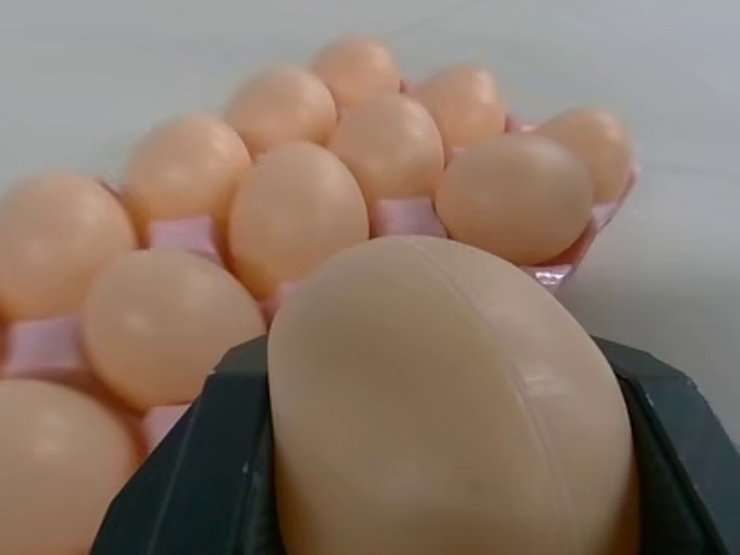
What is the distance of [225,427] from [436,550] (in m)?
0.024

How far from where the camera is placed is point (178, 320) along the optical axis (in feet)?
0.522

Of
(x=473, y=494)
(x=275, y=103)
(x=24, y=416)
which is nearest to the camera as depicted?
(x=473, y=494)

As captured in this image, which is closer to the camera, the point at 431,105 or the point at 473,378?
the point at 473,378

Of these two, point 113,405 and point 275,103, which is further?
point 275,103

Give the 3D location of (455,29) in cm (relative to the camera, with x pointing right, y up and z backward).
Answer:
(5.1, 14.9, -43.6)

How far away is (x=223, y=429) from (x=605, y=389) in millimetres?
38

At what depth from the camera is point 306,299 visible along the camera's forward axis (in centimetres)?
7.9

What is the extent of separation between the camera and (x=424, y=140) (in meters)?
0.228

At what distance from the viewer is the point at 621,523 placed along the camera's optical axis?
6.6cm

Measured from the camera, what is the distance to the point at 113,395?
16.0 centimetres

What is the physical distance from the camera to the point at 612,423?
0.069 metres

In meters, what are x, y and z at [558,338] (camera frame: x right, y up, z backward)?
(0.019, -0.006, -0.074)

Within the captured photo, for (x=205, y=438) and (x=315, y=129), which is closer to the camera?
(x=205, y=438)

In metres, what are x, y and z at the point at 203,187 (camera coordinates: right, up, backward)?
(-0.048, 0.026, -0.208)

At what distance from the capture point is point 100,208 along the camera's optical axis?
19.5 cm

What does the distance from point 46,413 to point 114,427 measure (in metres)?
0.014

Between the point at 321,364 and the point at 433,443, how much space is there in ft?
0.047

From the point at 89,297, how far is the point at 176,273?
0.023 m

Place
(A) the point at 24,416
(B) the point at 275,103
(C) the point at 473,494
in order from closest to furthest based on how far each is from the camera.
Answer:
1. (C) the point at 473,494
2. (A) the point at 24,416
3. (B) the point at 275,103

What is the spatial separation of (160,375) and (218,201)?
0.224 feet

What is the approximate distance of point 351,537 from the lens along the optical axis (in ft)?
0.218

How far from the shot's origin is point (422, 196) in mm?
223
